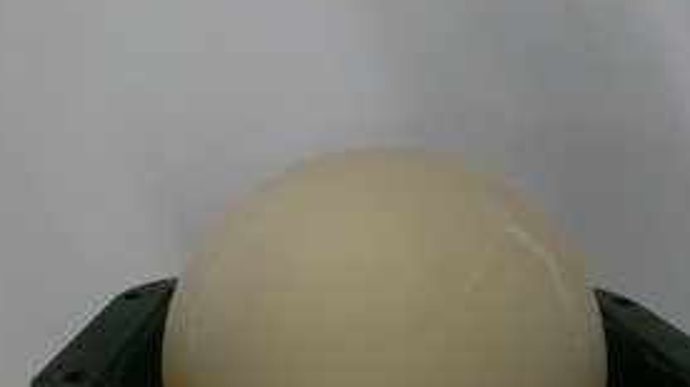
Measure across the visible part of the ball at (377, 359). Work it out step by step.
Physical span ≈ 6.1 cm
Edges: (163, 359), (603, 359)
Span in pixels = 603 - 163 = 440 px
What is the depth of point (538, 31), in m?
0.12
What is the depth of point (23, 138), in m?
0.12
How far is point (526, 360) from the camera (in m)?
0.07
